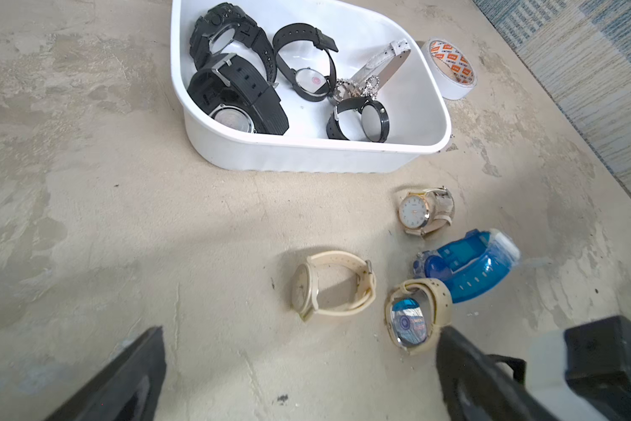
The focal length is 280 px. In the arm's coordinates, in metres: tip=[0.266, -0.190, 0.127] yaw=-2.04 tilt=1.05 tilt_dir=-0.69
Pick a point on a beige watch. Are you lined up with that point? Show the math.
Beige watch: at (332, 288)
Going straight down, the gripper lands at: (243, 348)
Gap right in the picture ≈ 0.066 m
Gap up in the picture ≈ 0.039 m
Picture right, in the arm's axes = (cos(yaw), sin(yaw)) = (cos(-2.04), sin(-2.04)) = (-0.452, -0.892)
Picture up, in the arm's axes = (-sin(yaw), cos(yaw)) = (0.892, -0.452)
Move = gap right × picture right + gap up × picture up = 0.066 × (-0.452, -0.892) + 0.039 × (0.892, -0.452) = (0.005, -0.076) m
New position = tip + move = (0.266, -0.190) + (0.005, -0.076) = (0.271, -0.266) m
Length of the move = √(0.005² + (-0.076)²) = 0.076 m
Lined up (within 0.02 m)? 0.076 ≥ 0.02, so no
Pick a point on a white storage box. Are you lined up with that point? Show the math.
White storage box: at (297, 158)
Going straight down, the gripper lands at: (243, 348)
Gap right in the picture ≈ 0.020 m
Gap up in the picture ≈ 0.115 m
Picture right, in the arm's axes = (cos(yaw), sin(yaw)) = (cos(-2.04), sin(-2.04)) = (-0.452, -0.892)
Picture up, in the arm's axes = (-sin(yaw), cos(yaw)) = (0.892, -0.452)
Move = gap right × picture right + gap up × picture up = 0.020 × (-0.452, -0.892) + 0.115 × (0.892, -0.452) = (0.094, -0.070) m
New position = tip + move = (0.266, -0.190) + (0.094, -0.070) = (0.360, -0.260) m
Length of the move = √(0.094² + (-0.070)²) = 0.117 m
Lined up (within 0.02 m)? 0.117 ≥ 0.02, so no
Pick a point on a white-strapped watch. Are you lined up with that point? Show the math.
White-strapped watch: at (423, 210)
Going straight down, the gripper lands at: (243, 348)
Gap right in the picture ≈ 0.147 m
Gap up in the picture ≈ 0.102 m
Picture right, in the arm's axes = (cos(yaw), sin(yaw)) = (cos(-2.04), sin(-2.04)) = (-0.452, -0.892)
Picture up, in the arm's axes = (-sin(yaw), cos(yaw)) = (0.892, -0.452)
Move = gap right × picture right + gap up × picture up = 0.147 × (-0.452, -0.892) + 0.102 × (0.892, -0.452) = (0.025, -0.177) m
New position = tip + move = (0.266, -0.190) + (0.025, -0.177) = (0.291, -0.367) m
Length of the move = √(0.025² + (-0.177)²) = 0.179 m
Lined up (within 0.02 m)? 0.179 ≥ 0.02, so no
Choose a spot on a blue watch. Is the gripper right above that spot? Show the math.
Blue watch: at (467, 266)
Going straight down, the gripper lands at: (243, 348)
Gap right in the picture ≈ 0.150 m
Gap up in the picture ≈ 0.049 m
Picture right, in the arm's axes = (cos(yaw), sin(yaw)) = (cos(-2.04), sin(-2.04)) = (-0.452, -0.892)
Picture up, in the arm's axes = (-sin(yaw), cos(yaw)) = (0.892, -0.452)
Move = gap right × picture right + gap up × picture up = 0.150 × (-0.452, -0.892) + 0.049 × (0.892, -0.452) = (-0.024, -0.156) m
New position = tip + move = (0.266, -0.190) + (-0.024, -0.156) = (0.242, -0.346) m
Length of the move = √((-0.024)² + (-0.156)²) = 0.158 m
Lined up (within 0.02 m)? 0.158 ≥ 0.02, so no
